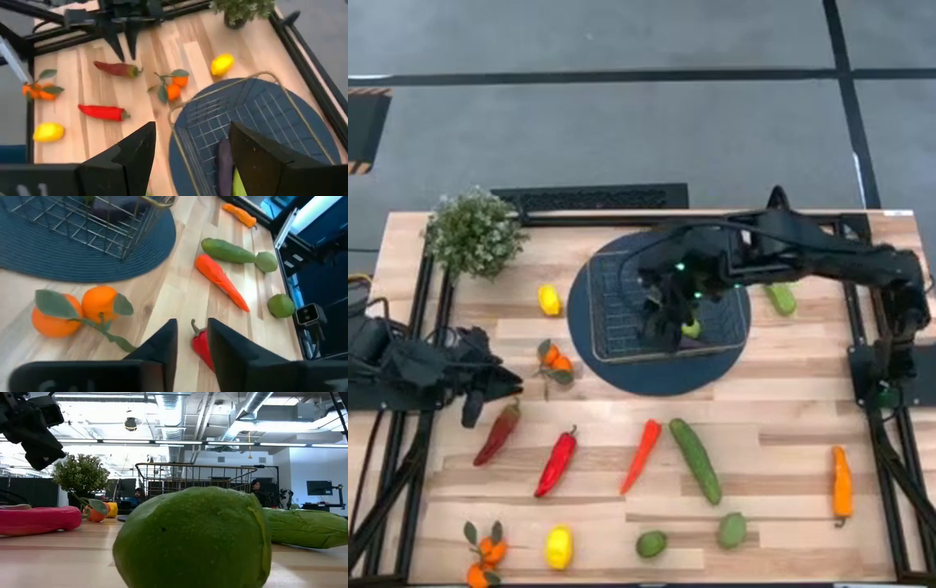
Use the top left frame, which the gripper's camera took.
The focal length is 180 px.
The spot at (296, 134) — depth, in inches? It's roughly 16.2in from the lens.
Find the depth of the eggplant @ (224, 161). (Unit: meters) Maybe 0.372m.
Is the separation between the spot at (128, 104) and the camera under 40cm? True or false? False
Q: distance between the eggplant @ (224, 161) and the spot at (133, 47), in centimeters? Just about 30.3cm.
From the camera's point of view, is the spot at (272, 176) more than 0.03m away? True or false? True
